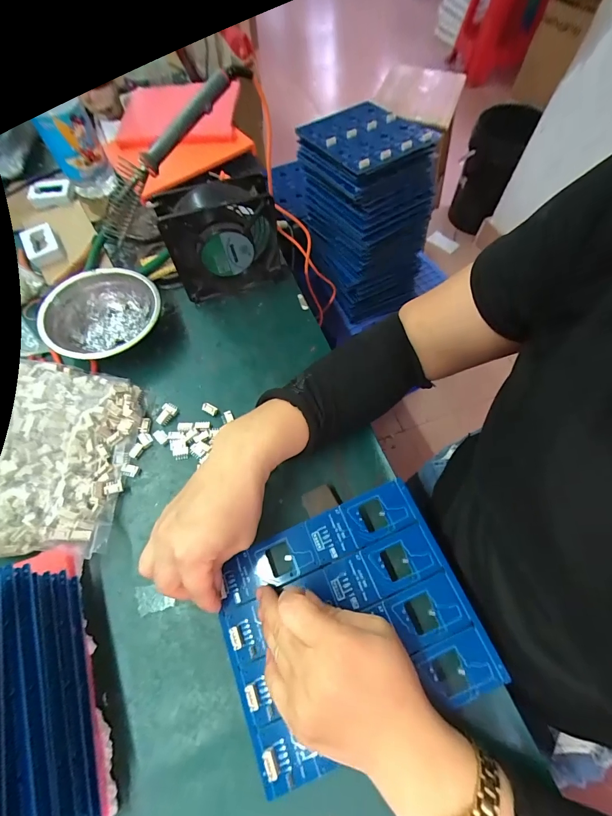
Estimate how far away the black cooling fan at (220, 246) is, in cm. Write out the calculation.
Edge pixels: (162, 241), (275, 210)
Real span ≈ 13.5 cm
Span in pixels = √((275 - 162)² + (241 - 210)²) = 117 px
Focal length ≈ 350 px
Depth = focal length × real span / span in pixels = 350 × 13.5 / 117 = 40.4 cm
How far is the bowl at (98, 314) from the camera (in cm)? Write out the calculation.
Edge pixels: (37, 314), (160, 314)
Real span ≈ 14.2 cm
Span in pixels = 160 - 37 = 123 px
Depth = focal length × real span / span in pixels = 350 × 14.2 / 123 = 40.4 cm
